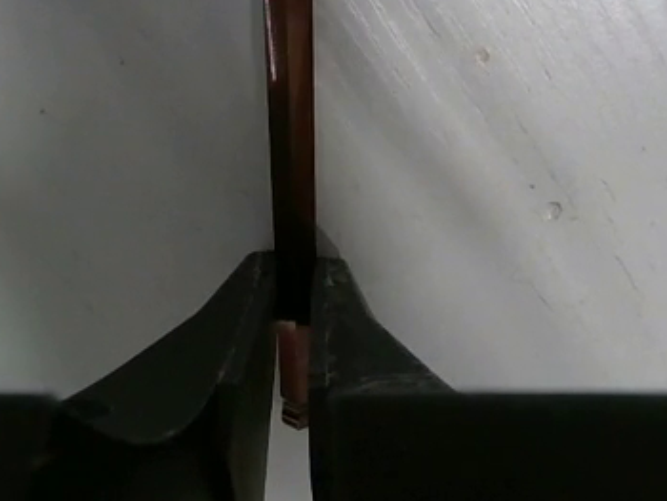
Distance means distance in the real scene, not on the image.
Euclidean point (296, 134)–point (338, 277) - 27 mm.
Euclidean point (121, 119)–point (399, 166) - 52 mm.
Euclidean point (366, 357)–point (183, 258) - 67 mm.
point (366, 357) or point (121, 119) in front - Point (366, 357).
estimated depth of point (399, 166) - 138 mm.
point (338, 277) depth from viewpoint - 129 mm.
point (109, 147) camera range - 137 mm.
